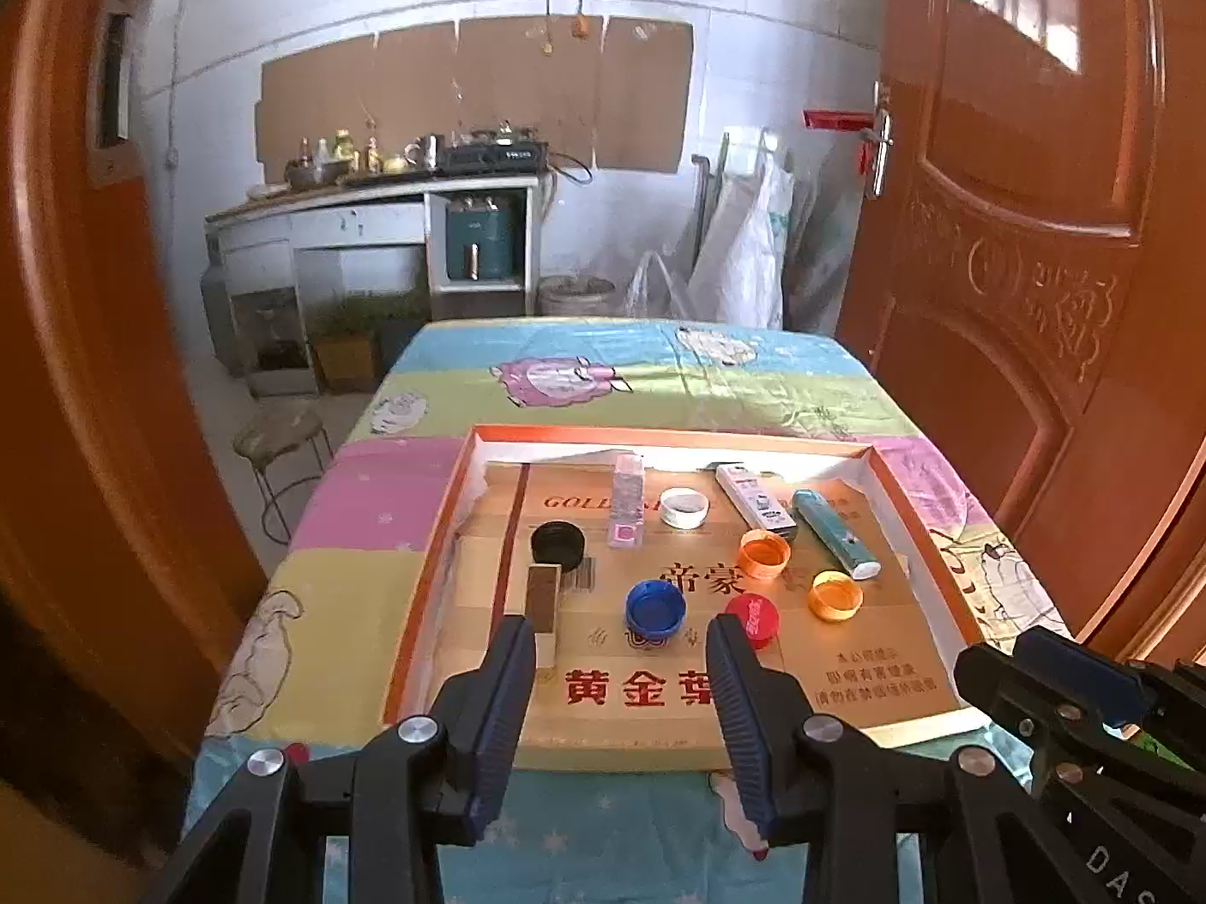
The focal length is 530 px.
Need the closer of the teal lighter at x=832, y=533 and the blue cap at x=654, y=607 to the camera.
The blue cap.
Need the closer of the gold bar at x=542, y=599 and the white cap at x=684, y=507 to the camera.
The gold bar.
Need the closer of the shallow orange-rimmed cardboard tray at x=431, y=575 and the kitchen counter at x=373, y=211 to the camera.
The shallow orange-rimmed cardboard tray.
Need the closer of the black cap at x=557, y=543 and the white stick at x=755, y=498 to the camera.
The black cap.
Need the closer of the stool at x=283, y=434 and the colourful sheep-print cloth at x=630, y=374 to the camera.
The colourful sheep-print cloth.
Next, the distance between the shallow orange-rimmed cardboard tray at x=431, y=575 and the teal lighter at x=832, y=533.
Around 239 millimeters.
